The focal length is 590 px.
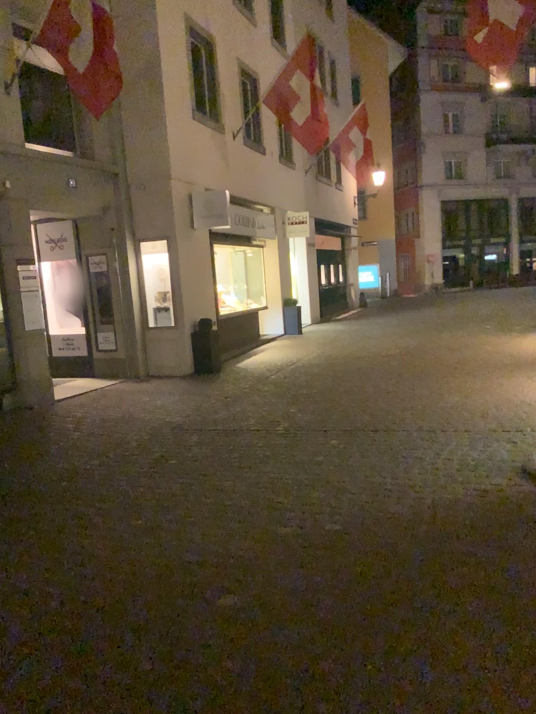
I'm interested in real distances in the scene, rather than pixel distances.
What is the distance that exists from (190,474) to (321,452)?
3.56 feet

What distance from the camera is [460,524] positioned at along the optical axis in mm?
3264

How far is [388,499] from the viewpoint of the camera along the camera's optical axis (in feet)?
12.3

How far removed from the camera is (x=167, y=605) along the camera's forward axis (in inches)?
111

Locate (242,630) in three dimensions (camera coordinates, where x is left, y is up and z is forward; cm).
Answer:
(10, -121, 255)

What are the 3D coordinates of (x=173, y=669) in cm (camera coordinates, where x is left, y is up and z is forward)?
(37, -127, 235)

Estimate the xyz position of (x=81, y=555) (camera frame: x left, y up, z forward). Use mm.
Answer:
(1099, -1219, 3506)

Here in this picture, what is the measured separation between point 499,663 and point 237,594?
1.21m

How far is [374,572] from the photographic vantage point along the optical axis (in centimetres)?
288

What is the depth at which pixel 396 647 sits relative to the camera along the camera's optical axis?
2295 mm

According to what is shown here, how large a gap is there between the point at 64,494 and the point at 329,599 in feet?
8.88

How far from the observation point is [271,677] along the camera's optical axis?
222 centimetres

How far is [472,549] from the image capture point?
297 centimetres

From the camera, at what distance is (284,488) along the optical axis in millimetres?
4191

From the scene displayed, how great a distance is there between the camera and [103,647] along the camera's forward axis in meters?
2.56
